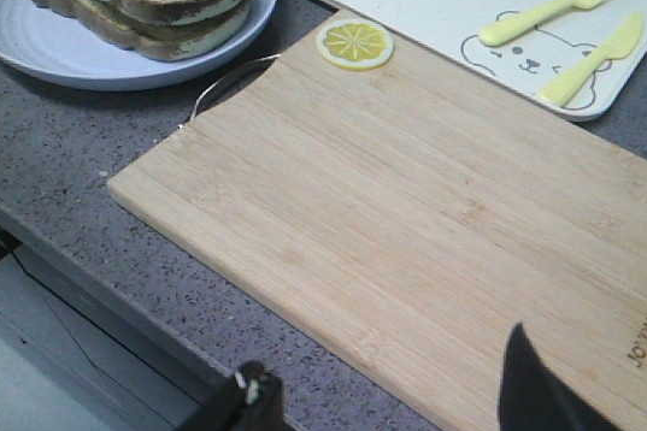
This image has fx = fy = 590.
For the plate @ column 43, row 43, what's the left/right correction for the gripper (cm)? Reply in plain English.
The TCP must translate sideways to align with the plate @ column 43, row 43, by 25.1 centimetres left.
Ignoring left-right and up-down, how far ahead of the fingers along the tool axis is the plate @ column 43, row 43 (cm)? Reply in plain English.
Depth-wise, along the approach, the plate @ column 43, row 43 lies in front of the fingers by 36.4 centimetres.
